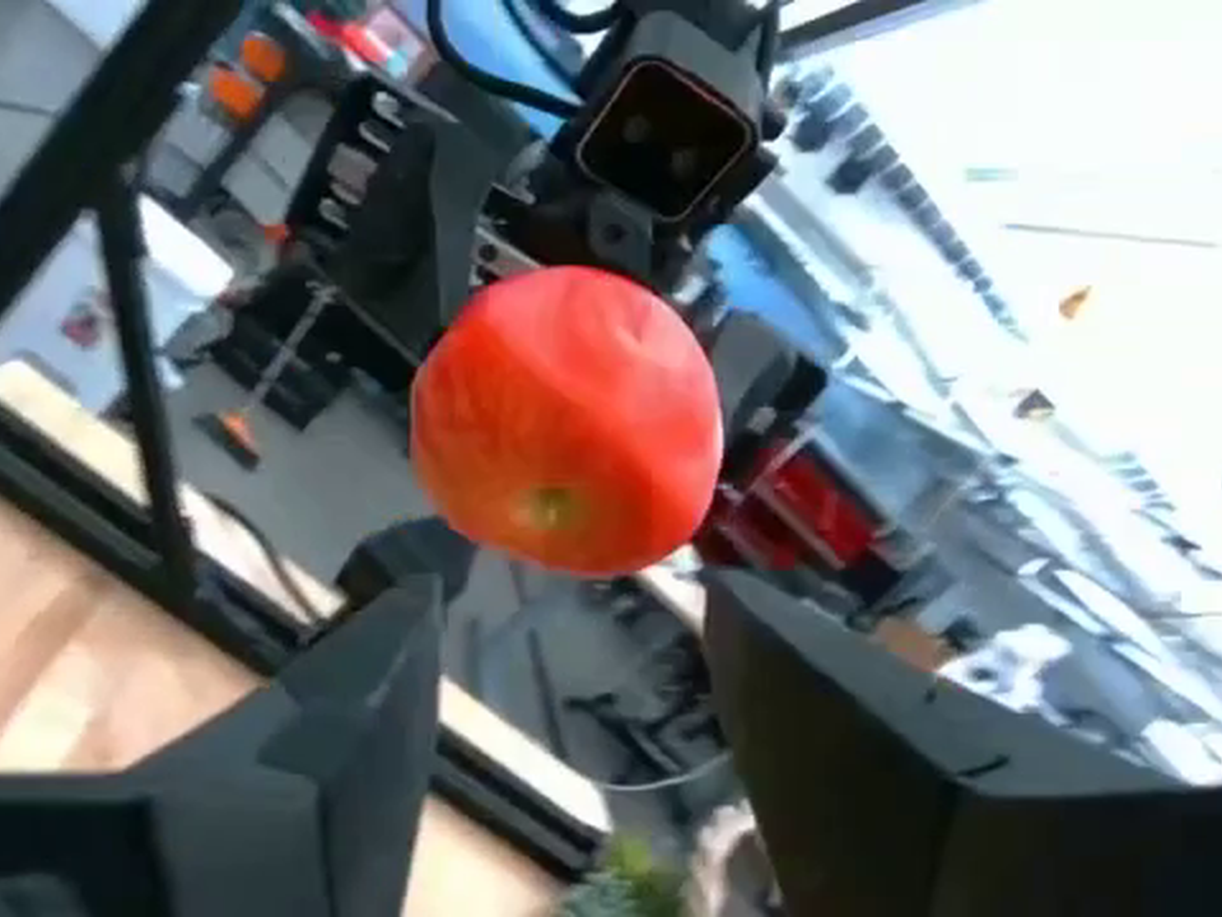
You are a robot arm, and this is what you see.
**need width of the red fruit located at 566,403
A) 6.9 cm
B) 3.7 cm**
A

